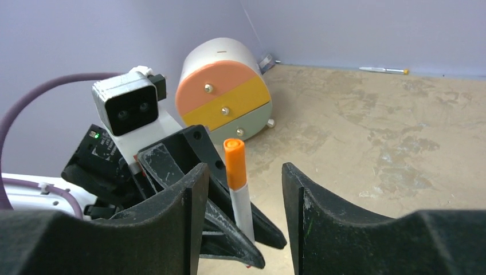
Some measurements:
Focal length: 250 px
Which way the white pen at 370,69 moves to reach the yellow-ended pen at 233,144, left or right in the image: left.
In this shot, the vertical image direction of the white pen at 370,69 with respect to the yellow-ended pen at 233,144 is up.
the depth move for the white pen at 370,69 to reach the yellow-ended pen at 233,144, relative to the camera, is closer
